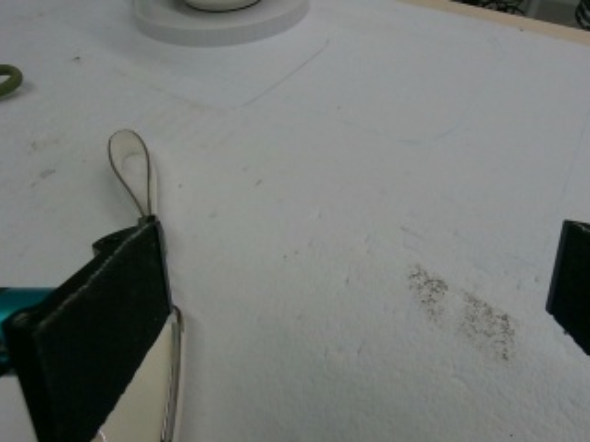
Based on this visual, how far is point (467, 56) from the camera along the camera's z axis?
12.27 inches

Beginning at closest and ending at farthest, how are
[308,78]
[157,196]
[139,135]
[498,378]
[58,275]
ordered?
[498,378] < [58,275] < [157,196] < [139,135] < [308,78]

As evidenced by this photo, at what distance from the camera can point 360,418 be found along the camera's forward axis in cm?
14.4

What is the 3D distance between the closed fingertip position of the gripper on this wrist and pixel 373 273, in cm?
7.8

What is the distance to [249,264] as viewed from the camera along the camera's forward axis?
192 millimetres

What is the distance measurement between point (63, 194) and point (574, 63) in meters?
0.37

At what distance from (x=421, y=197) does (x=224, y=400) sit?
13.9 centimetres

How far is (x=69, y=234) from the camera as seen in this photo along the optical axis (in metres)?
0.21

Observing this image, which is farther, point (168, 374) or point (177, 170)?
point (177, 170)

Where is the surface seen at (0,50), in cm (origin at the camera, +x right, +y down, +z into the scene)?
(-24.9, -14.5, 35.1)

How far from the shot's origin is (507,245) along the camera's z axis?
0.19m

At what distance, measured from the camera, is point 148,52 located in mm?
337

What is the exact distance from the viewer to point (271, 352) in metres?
0.16

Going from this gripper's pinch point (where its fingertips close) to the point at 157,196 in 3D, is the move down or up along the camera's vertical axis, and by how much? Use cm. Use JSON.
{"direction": "up", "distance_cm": 2.0}

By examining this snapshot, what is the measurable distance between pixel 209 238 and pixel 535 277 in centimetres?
15.7

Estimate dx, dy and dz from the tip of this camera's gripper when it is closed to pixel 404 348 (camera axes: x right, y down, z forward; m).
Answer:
(0.030, 0.046, 0.048)

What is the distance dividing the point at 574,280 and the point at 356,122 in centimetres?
19.7

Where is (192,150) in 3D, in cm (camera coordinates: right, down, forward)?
(-6.3, -4.4, 25.0)

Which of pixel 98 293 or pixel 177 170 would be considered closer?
pixel 98 293

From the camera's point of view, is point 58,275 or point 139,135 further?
point 139,135

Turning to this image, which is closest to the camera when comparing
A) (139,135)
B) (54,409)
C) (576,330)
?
(54,409)

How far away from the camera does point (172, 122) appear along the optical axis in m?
0.27

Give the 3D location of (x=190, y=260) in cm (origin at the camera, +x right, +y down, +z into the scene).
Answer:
(-5.0, 1.9, 19.5)

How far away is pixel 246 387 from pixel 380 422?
5.2 cm

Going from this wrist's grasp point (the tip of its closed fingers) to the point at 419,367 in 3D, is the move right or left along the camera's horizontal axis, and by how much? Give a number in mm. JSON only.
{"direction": "right", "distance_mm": 34}

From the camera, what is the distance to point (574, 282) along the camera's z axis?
8.1 centimetres

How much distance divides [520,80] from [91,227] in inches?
11.88
